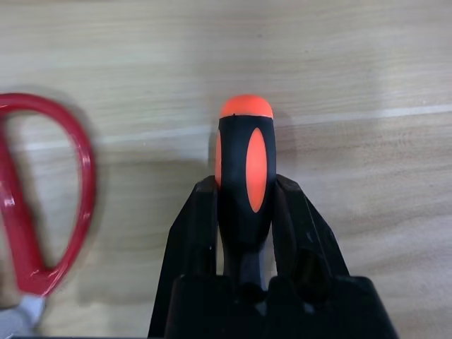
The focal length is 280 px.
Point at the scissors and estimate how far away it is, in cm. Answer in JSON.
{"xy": [37, 279], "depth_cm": 11.7}
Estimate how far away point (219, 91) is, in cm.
13.4
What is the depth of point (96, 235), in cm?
12.2
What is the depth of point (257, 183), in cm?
10.5
